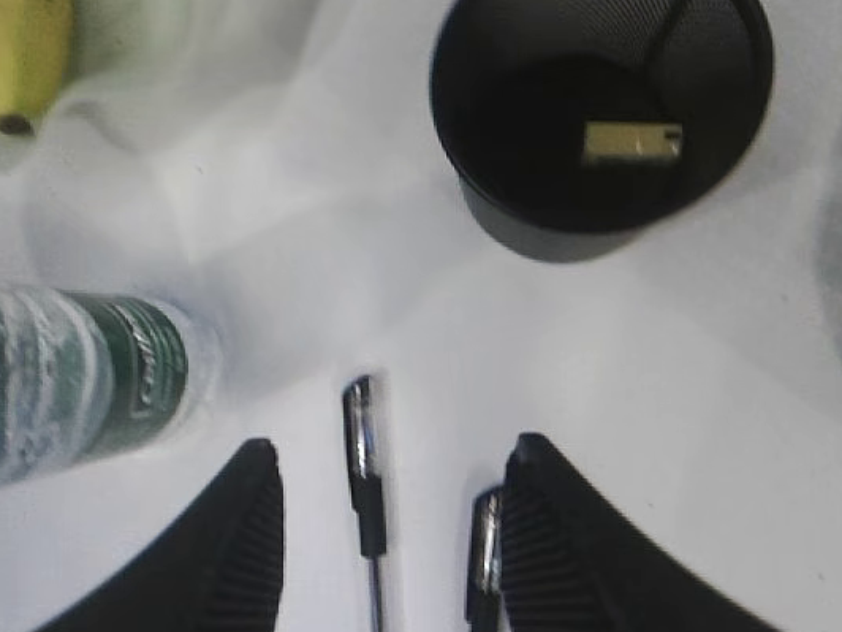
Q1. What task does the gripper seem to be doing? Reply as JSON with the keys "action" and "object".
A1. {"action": "pick up", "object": "pen"}

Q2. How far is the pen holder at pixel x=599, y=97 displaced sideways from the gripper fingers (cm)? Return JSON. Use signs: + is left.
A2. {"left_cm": -8.1}

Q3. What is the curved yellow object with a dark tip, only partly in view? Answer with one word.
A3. Banana

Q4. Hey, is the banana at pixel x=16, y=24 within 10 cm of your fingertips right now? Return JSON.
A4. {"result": false}

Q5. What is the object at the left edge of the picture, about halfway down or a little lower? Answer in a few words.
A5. A clear plastic bottle with a green label

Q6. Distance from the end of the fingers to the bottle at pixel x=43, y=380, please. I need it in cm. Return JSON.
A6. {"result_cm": 12.4}

